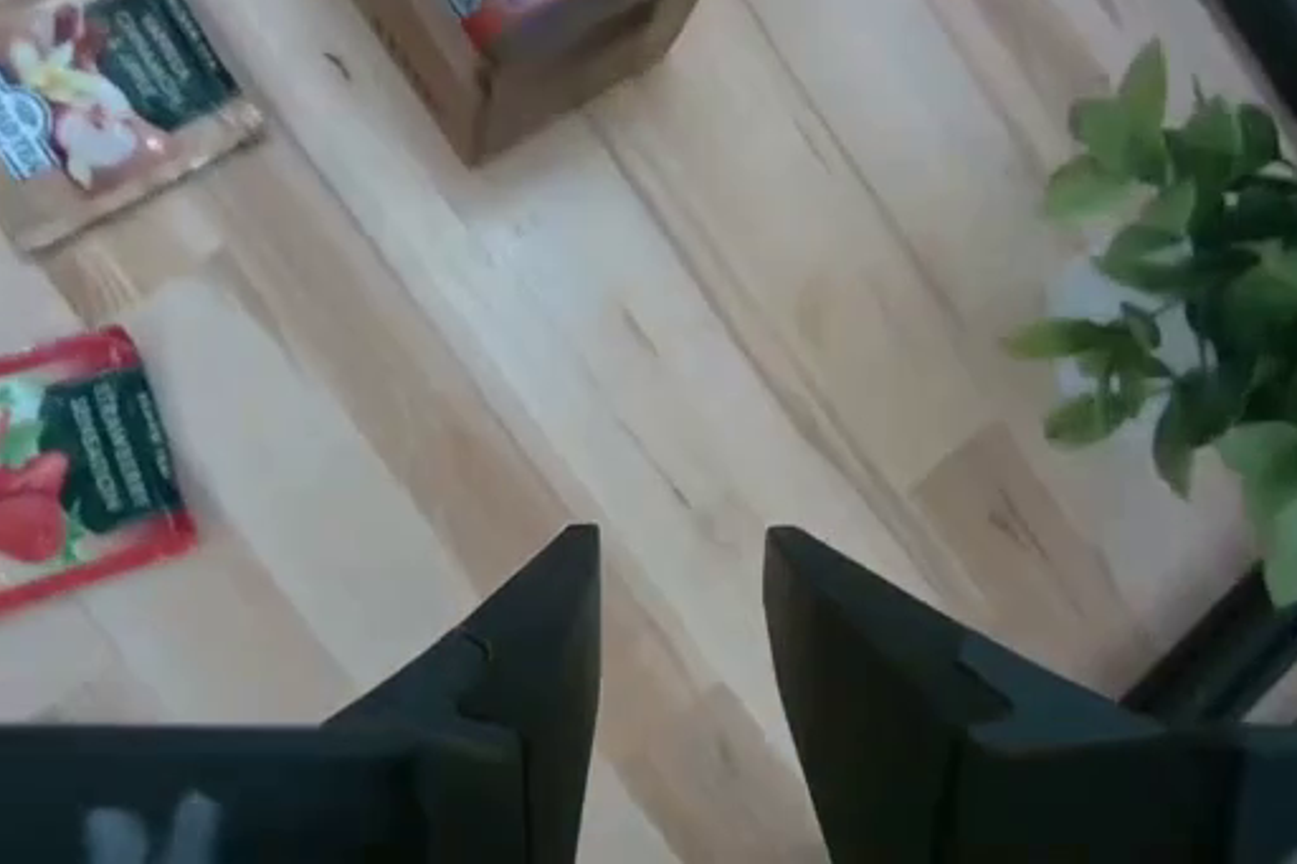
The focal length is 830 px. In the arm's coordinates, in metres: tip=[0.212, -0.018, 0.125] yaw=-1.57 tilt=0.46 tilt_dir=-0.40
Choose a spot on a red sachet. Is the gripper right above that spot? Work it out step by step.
Red sachet: at (11, 482)
Spot straight below the gripper: (550, 502)
Error right in the image ~ -0.147 m
Error up in the image ~ 0.007 m
Image right, in the arm's axes = (cos(yaw), sin(yaw)) = (cos(-1.57), sin(-1.57)) = (0.001, -1.000)
Image up, in the arm's axes = (-sin(yaw), cos(yaw)) = (1.000, 0.001)
Move = error right * image right + error up * image up = -0.147 * (0.001, -1.000) + 0.007 * (1.000, 0.001) = (0.007, 0.147) m
Goal = tip + move = (0.212, -0.018) + (0.007, 0.147) = (0.219, 0.129) m
Length of the move = sqrt(0.007**2 + 0.147**2) = 0.147 m
Lined up (within 0.02 m)? 0.147 >= 0.02, so no
